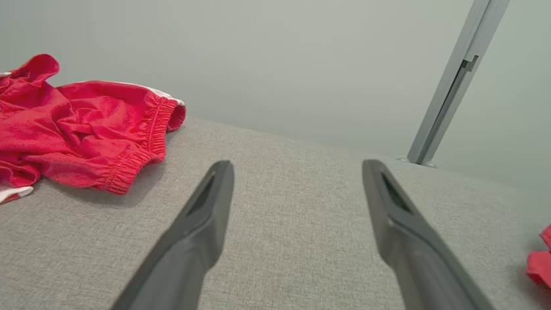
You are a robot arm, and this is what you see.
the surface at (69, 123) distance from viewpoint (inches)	13.0
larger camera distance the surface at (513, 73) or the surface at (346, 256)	surface at (513, 73)
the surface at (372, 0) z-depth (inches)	23.1
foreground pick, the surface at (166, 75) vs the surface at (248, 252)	surface at (248, 252)
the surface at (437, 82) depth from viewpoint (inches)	25.6
